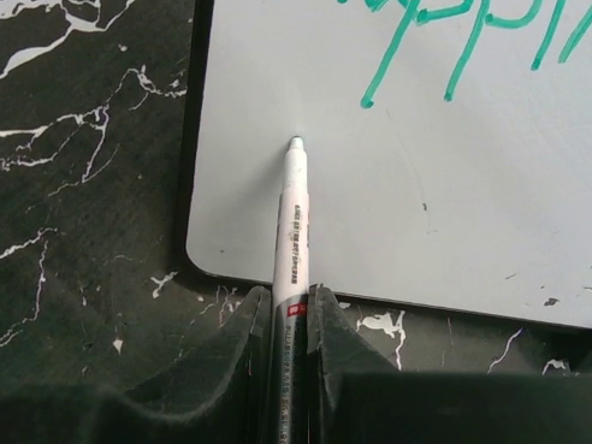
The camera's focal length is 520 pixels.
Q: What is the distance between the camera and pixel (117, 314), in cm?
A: 24.8
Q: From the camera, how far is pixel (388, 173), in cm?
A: 20.4
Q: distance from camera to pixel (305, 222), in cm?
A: 16.1
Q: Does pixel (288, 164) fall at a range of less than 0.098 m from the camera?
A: no
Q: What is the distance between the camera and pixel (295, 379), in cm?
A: 11.9
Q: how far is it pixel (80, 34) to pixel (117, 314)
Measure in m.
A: 0.145
